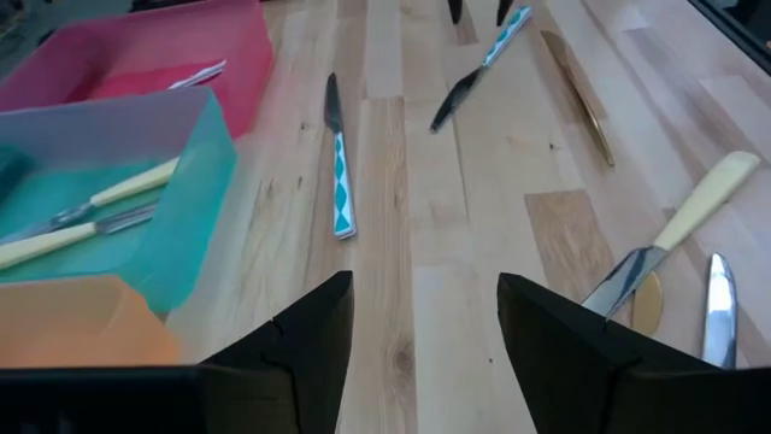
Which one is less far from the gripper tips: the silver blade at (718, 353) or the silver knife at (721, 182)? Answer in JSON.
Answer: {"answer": "silver blade"}
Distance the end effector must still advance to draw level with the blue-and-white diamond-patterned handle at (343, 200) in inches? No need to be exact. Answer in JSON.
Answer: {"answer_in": 8}
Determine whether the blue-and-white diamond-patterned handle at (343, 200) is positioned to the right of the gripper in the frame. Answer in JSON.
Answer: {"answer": false}
